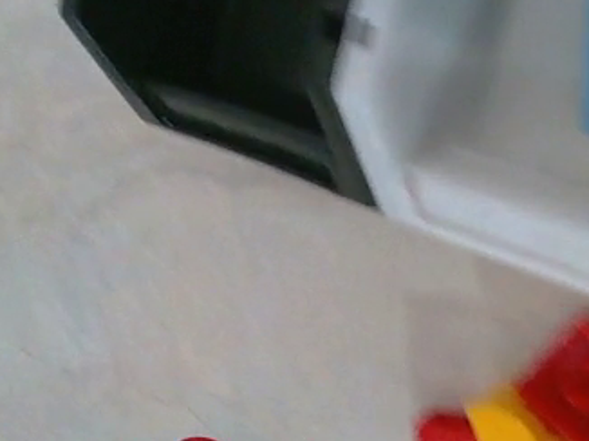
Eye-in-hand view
Measured from the camera, point column 212, row 266 is 332mm away.
The z-distance from the camera to point column 183, row 302 is 345mm.
Of point column 132, row 80 and point column 526, row 35, the camera is farther from point column 132, row 80.
In this image, the depth of point column 420, row 304 is roughly 271mm.
Judging by eye, point column 259, row 112 is 254mm from the camera.
Taking depth into account, point column 259, row 112 and point column 183, row 302 are 127mm apart.
The range from the camera to point column 112, row 35 is 264mm.
